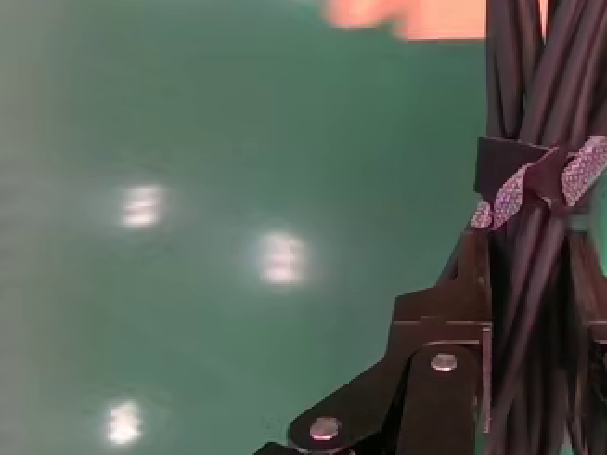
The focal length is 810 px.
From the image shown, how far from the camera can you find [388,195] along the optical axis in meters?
0.542

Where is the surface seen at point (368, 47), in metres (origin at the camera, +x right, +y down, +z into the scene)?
(0.045, -0.121, 0.549)

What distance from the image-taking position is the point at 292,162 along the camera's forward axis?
2.005 ft

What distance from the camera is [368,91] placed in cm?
55.1

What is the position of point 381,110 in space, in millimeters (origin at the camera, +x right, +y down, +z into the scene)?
(53, -78, 544)

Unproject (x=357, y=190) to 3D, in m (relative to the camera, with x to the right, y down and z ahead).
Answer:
(0.039, -0.026, 0.563)

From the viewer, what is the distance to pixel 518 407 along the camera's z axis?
15.3cm

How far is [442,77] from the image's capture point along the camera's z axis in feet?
1.649

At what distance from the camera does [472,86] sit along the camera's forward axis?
1.598 ft

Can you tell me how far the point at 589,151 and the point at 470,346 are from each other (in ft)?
0.147

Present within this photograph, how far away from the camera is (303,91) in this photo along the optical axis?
1.965 ft

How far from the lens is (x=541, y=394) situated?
15.2 cm

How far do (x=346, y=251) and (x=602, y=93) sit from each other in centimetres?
43.2

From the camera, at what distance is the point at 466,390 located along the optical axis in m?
0.111
